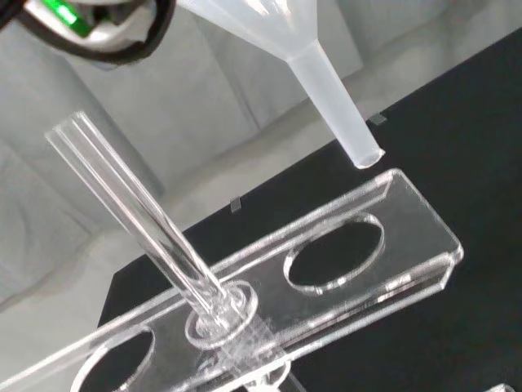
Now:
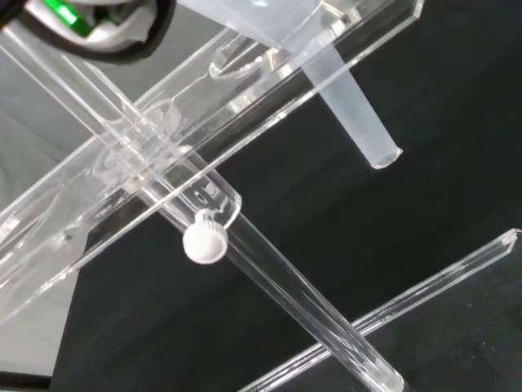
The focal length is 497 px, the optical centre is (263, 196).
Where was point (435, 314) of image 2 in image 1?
out of view
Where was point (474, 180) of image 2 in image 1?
[471, 327]
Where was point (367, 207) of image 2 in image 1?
[375, 334]
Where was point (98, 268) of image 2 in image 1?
hidden
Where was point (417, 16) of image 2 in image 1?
[444, 284]
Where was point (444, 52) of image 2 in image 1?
[448, 195]
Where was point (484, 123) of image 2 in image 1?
[481, 273]
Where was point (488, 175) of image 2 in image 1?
[484, 325]
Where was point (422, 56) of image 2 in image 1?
[429, 194]
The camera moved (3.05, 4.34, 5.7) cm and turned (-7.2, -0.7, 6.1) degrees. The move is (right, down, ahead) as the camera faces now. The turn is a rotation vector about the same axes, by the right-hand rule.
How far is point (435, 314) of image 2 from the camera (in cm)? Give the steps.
In image 1: out of view, so can't triangulate
Depth by eye ~ 27.2 cm
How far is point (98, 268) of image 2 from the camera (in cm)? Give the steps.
In image 1: hidden, so can't triangulate
Depth by eye ~ 61.1 cm
